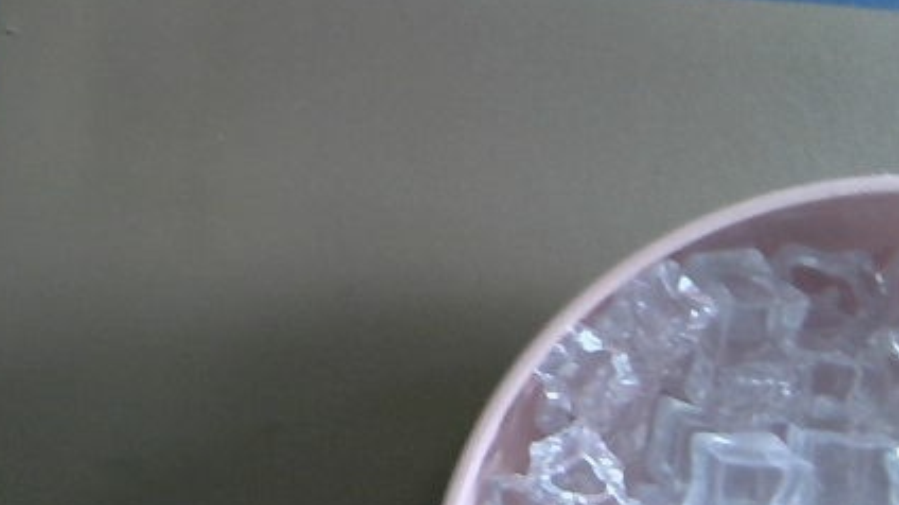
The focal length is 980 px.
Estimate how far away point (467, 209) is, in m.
0.309
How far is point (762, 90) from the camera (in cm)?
30.5
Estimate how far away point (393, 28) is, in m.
0.317
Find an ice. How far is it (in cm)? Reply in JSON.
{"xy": [747, 476], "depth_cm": 24.3}
